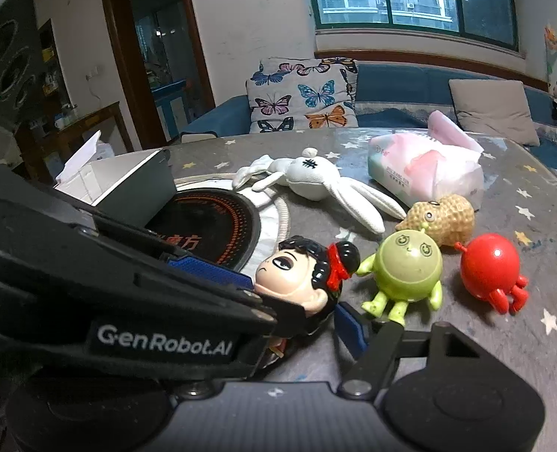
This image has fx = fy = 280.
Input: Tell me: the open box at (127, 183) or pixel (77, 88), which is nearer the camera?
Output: the open box at (127, 183)
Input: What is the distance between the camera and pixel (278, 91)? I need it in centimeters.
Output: roughly 147.2cm
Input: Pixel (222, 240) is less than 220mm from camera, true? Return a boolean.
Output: false
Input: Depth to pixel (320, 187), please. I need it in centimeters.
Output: roughly 27.5cm
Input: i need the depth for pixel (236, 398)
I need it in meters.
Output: roughly 0.052m
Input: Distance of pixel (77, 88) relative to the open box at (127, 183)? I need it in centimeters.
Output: roughly 291.2cm
